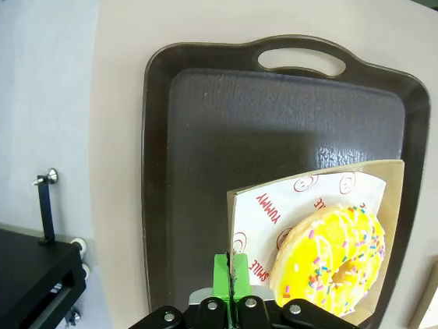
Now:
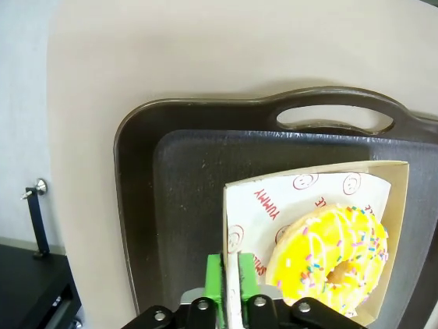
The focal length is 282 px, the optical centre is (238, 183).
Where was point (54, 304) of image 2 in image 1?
[53, 290]
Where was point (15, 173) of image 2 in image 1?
[28, 162]
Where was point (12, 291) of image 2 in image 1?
[15, 271]
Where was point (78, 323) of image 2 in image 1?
[76, 314]
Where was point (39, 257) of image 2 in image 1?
[44, 243]
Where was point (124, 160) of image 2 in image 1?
[150, 82]
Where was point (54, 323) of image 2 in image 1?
[53, 307]
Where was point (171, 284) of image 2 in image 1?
[172, 194]
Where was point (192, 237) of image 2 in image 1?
[193, 150]
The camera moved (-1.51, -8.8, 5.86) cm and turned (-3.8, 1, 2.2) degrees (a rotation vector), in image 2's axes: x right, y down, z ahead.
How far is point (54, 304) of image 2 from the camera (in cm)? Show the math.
In image 1: (53, 290)
Lens distortion: too large to triangulate
Depth by eye ≈ 98.4 cm
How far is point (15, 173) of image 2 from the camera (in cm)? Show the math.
In image 1: (28, 162)
Lens distortion: too large to triangulate
Depth by eye ≈ 101.8 cm
